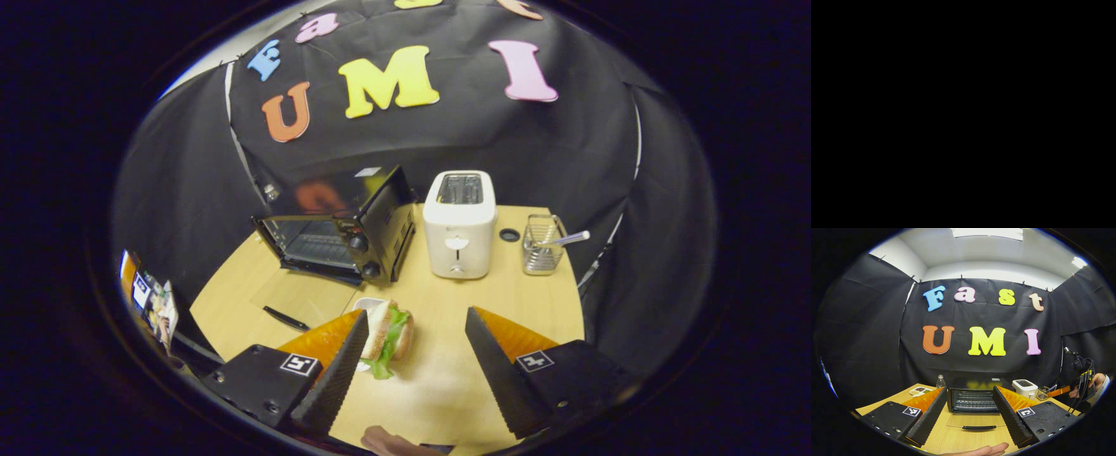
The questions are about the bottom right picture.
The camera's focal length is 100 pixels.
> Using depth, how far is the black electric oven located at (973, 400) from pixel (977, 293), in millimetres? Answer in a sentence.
The 3D distance between the black electric oven located at (973, 400) and pixel (977, 293) comes to 1086 millimetres.
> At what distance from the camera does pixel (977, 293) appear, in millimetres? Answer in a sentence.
In this image, the depth of pixel (977, 293) is roughly 967 millimetres.
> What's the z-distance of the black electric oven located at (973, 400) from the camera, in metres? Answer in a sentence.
From the viewpoint of this photo, the black electric oven located at (973, 400) is 0.505 metres away.
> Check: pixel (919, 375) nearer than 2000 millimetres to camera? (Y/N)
Y
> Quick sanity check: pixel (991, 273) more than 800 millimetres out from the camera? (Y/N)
Y
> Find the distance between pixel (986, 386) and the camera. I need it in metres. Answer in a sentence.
Pixel (986, 386) appears at a camera distance of 0.443 metres.
